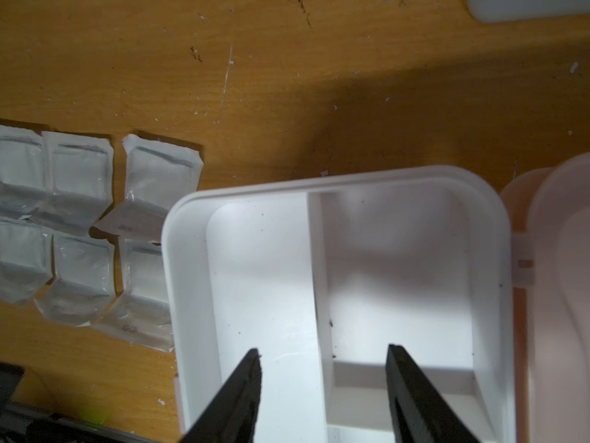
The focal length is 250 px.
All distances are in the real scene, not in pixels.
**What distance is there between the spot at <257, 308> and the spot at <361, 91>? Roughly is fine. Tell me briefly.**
Approximately 7 inches.

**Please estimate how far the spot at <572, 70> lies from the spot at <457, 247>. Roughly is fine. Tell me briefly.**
approx 7 inches

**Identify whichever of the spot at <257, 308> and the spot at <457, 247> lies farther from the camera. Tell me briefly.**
That's the spot at <257, 308>.

